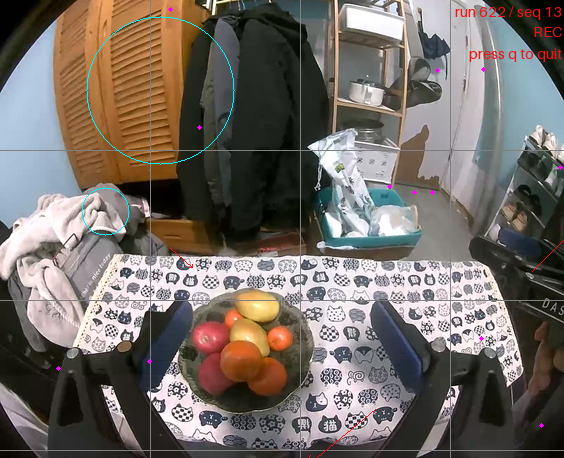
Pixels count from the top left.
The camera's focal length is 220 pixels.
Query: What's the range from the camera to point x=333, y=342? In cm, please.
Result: 35.8 centimeters.
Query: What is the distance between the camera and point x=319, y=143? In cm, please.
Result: 55.3 centimeters.
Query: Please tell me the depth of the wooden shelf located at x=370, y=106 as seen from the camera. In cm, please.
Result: 66.9 centimeters.
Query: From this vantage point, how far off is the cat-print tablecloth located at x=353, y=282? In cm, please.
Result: 47.4 centimeters.
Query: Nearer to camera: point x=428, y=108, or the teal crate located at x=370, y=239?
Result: The teal crate located at x=370, y=239.
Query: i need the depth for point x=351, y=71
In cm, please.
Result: 78.5 centimeters.
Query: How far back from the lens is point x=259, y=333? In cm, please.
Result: 33.5 centimeters.
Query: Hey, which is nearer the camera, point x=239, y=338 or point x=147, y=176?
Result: Point x=239, y=338.
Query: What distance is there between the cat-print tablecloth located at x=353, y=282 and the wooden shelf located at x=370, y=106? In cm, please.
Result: 66.5 centimeters.
